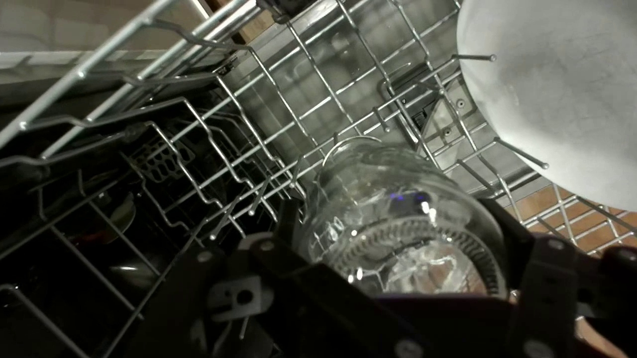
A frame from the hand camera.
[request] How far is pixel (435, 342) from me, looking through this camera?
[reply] 8.1 cm.
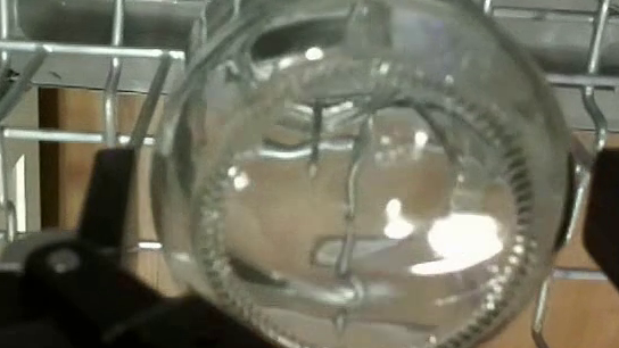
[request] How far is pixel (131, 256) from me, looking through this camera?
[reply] 13.1 cm.
